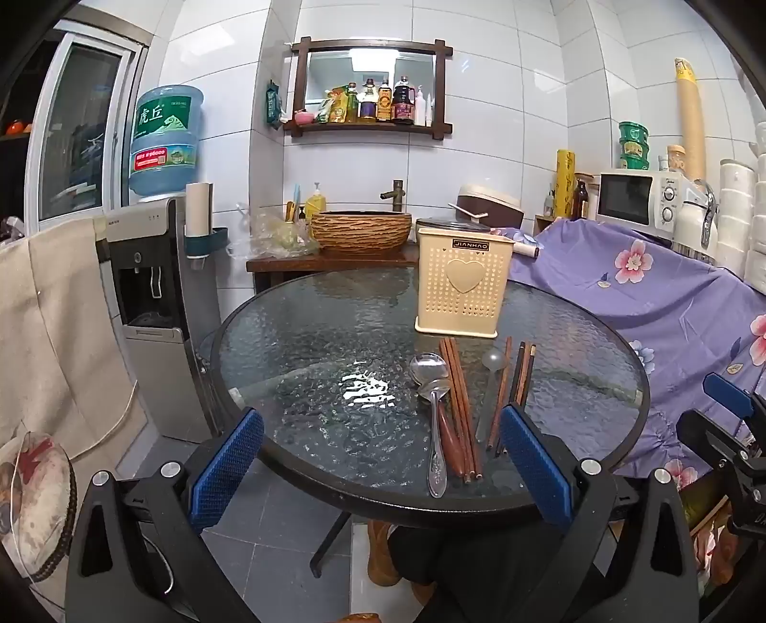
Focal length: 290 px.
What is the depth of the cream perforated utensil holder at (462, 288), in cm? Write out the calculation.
Actual size ≈ 13.2 cm
Edges: (418, 279), (505, 286)
Size in pixels = √((505 − 418)² + (286 − 279)²) = 87 px
Depth = focal length × actual size / size in pixels = 290 × 13.2 / 87 = 44.0 cm
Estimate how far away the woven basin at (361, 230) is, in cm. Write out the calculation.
Actual size ≈ 14.1 cm
Edges: (360, 211), (360, 252)
Size in pixels = 252 − 211 = 41 px
Depth = focal length × actual size / size in pixels = 290 × 14.1 / 41 = 99.7 cm
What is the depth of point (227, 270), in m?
1.002
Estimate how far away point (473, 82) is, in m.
1.053
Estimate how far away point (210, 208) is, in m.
0.744
